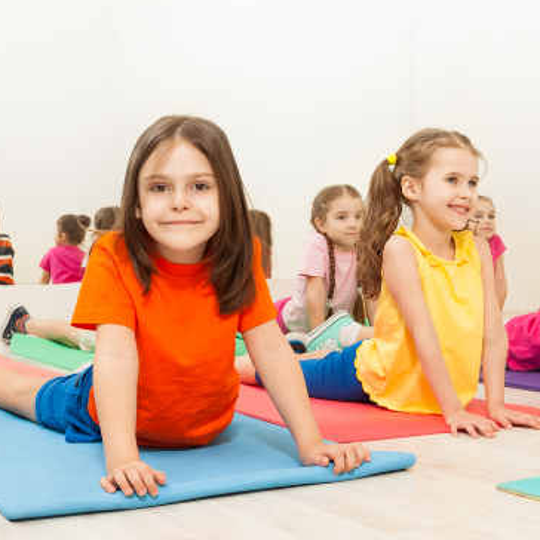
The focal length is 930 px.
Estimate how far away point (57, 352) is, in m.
3.986
